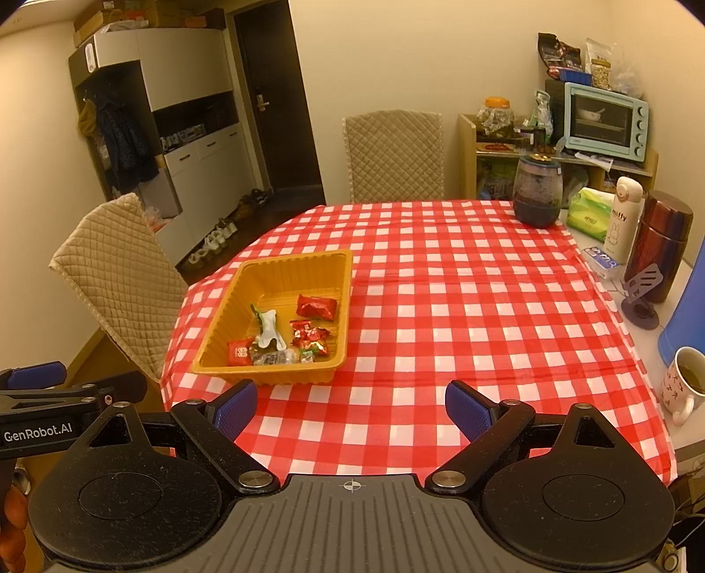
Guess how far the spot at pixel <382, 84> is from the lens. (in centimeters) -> Depth: 134.0 centimeters.
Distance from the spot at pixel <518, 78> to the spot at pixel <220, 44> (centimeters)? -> Straight line: 282.7 centimeters.
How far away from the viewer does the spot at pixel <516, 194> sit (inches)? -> Looks like 27.8 inches.
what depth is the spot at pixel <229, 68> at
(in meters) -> The camera is 2.546 meters from the spot at pixel <229, 68>.
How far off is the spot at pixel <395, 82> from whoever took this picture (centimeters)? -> Close to 131.9 centimeters.
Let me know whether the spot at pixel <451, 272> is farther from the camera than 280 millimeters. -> yep
